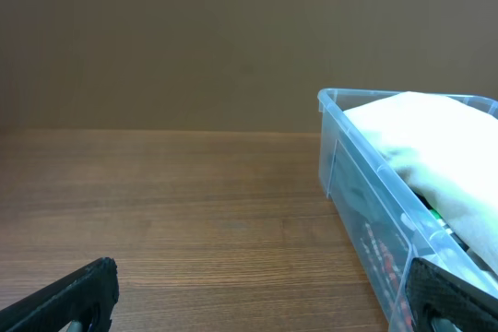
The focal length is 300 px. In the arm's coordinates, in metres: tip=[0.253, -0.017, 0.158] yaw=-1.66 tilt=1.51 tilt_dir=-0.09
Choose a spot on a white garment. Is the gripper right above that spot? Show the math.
White garment: pixel (481, 171)
Where the gripper would land: below the picture
Error right in the picture ≈ 0.196 m
Error up in the picture ≈ 0.159 m
Picture right, in the arm's axes = (cos(yaw), sin(yaw)) = (cos(-1.66), sin(-1.66)) = (-0.089, -0.996)
Picture up, in the arm's axes = (-sin(yaw), cos(yaw)) = (0.996, -0.089)
Move = error right · picture right + error up · picture up = 0.196 · (-0.089, -0.996) + 0.159 · (0.996, -0.089) = (0.141, -0.209) m
New position = tip + move = (0.253, -0.017) + (0.141, -0.209) = (0.394, -0.226) m
Length of the move = √(0.141² + (-0.209)²) = 0.252 m
Lined up (within 0.02 m)? 0.252 ≥ 0.02, so no
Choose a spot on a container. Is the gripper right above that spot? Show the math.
Container: pixel (396, 231)
Where the gripper would land: below the picture
Error right in the picture ≈ 0.106 m
Error up in the picture ≈ 0.107 m
Picture right, in the arm's axes = (cos(yaw), sin(yaw)) = (cos(-1.66), sin(-1.66)) = (-0.089, -0.996)
Picture up, in the arm's axes = (-sin(yaw), cos(yaw)) = (0.996, -0.089)
Move = error right · picture right + error up · picture up = 0.106 · (-0.089, -0.996) + 0.107 · (0.996, -0.089) = (0.097, -0.115) m
New position = tip + move = (0.253, -0.017) + (0.097, -0.115) = (0.350, -0.132) m
Length of the move = √(0.097² + (-0.115)²) = 0.150 m
Lined up (within 0.02 m)? 0.150 ≥ 0.02, so no
